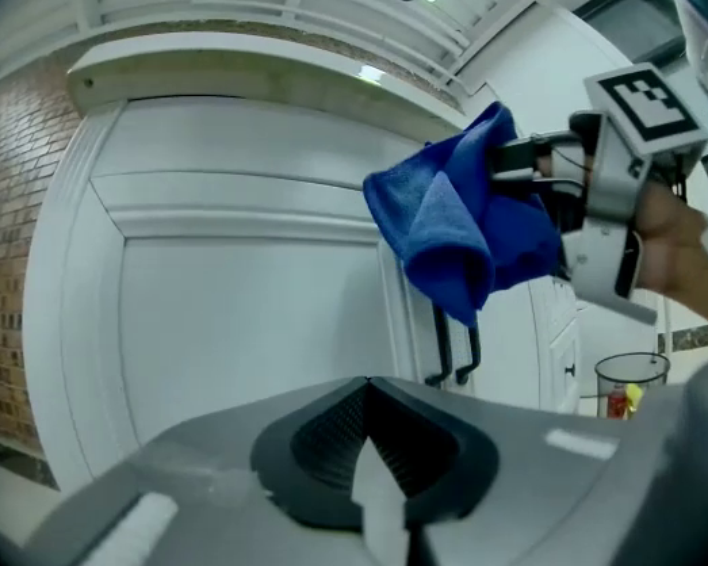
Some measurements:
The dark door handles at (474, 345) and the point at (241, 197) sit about 8.6 in from each other.
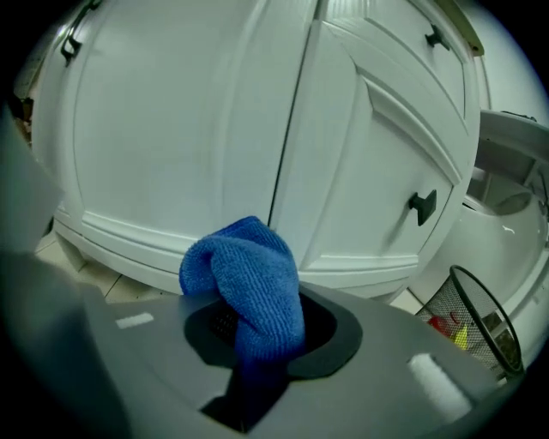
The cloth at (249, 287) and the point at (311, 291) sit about 1.7 in from each other.
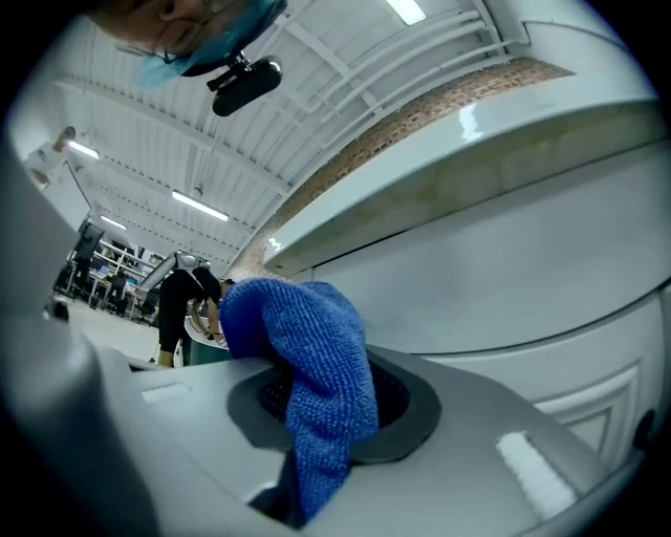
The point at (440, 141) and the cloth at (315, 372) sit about 5.3 in from each other.
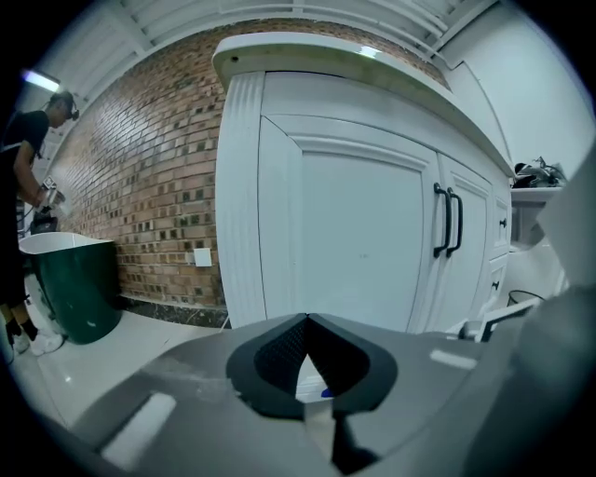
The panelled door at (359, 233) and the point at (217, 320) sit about 32.1 in from each other.
